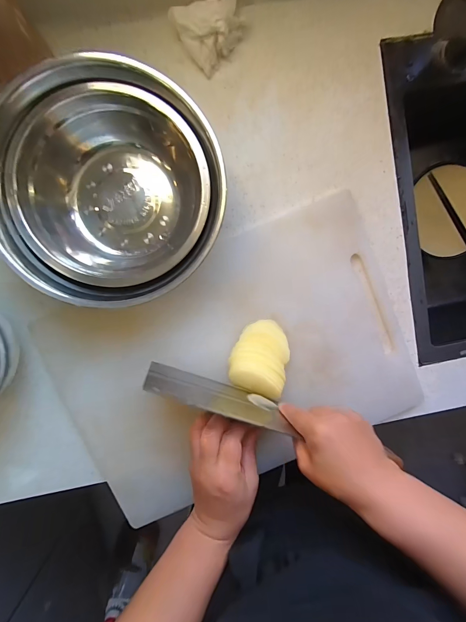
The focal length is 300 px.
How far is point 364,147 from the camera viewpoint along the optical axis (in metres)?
0.394

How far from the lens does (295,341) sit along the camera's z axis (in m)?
0.415

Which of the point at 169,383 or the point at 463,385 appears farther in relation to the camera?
the point at 463,385

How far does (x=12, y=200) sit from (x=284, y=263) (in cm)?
31.5

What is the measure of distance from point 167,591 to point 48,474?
232mm

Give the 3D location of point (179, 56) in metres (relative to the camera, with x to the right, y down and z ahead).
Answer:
(-0.067, -0.320, 0.378)

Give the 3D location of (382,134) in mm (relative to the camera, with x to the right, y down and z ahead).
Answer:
(204, -239, 399)

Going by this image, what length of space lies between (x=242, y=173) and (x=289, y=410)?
0.998 ft

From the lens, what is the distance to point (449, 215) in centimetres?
55.5

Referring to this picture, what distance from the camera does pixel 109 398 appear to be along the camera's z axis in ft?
1.362

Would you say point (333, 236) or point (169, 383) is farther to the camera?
point (333, 236)

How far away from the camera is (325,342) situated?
0.408 meters

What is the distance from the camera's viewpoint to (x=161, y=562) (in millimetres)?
314

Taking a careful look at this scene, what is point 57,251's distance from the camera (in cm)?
34.7

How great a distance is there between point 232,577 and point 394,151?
53.6 centimetres

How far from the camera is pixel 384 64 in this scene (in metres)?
0.394

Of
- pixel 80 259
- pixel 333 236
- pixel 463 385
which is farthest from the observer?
pixel 463 385

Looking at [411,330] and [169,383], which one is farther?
[411,330]

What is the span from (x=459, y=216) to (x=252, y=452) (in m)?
0.574

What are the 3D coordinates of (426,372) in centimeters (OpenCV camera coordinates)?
(29.1, 9.2, 44.3)

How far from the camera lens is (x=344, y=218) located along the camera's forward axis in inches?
15.77

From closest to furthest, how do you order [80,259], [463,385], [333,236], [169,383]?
[169,383] → [80,259] → [333,236] → [463,385]

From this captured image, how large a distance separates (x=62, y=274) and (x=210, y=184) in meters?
0.193
